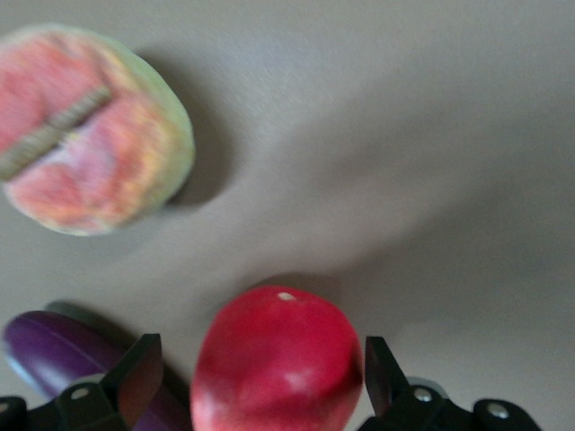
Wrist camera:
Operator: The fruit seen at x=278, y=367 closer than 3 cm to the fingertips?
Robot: No.
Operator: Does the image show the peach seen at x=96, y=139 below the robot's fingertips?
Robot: No.
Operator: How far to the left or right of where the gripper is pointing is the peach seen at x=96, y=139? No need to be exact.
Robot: Should be 2 in to the left.
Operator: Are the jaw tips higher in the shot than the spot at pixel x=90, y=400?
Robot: Yes.
